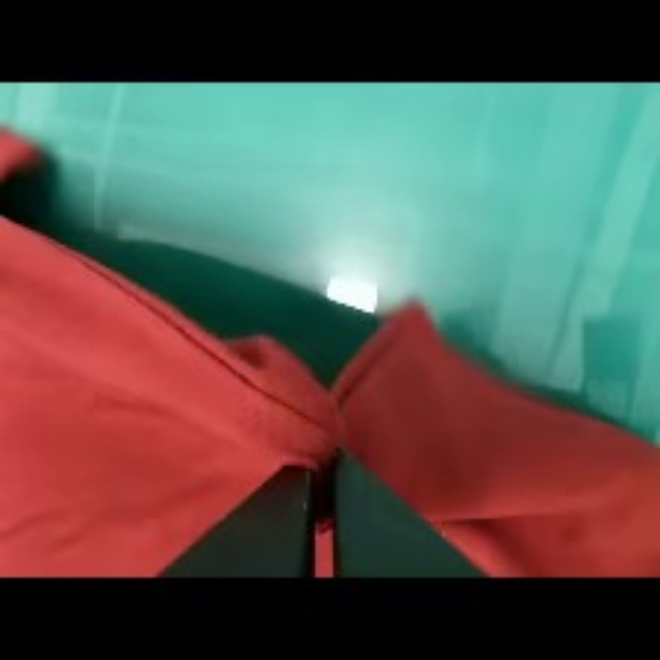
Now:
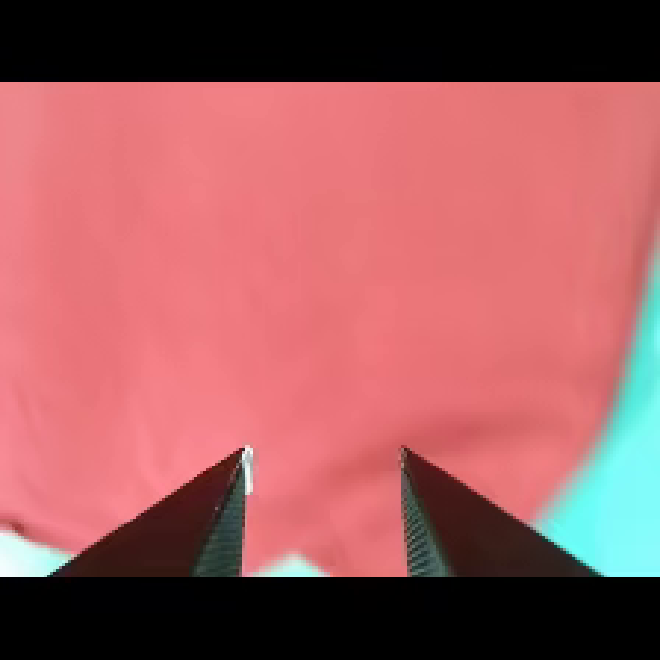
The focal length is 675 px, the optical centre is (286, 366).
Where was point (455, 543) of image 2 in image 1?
on the gripper
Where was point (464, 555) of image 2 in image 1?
on the gripper
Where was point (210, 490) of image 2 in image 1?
on the gripper
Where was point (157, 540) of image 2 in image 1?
on the gripper
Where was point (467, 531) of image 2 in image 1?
on the gripper
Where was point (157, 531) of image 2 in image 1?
on the gripper
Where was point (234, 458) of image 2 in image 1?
on the gripper
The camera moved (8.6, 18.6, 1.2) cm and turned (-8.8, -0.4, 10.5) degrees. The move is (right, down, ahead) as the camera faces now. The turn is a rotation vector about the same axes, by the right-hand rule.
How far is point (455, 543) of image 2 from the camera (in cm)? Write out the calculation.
In image 1: it moves with the camera, so can't triangulate
Depth by eye ≈ 12.7 cm
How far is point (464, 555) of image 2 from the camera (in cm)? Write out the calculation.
In image 1: it moves with the camera, so can't triangulate
Depth by eye ≈ 12.1 cm
